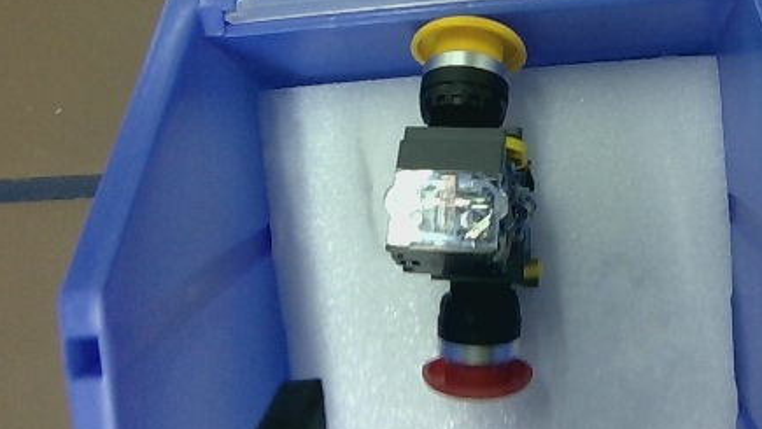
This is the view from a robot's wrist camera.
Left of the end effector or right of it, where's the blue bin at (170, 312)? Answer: left
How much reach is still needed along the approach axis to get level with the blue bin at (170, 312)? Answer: about 78 mm
